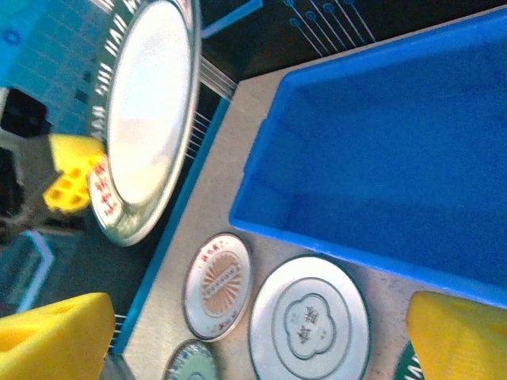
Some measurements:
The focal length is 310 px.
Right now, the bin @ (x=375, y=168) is 35 cm from the gripper tips.
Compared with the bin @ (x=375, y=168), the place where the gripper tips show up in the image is lower.
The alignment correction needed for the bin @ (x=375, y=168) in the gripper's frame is 15 cm right and 7 cm down.
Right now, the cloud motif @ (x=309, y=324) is 32 cm from the gripper tips.
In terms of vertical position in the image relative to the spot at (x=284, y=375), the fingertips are further up.
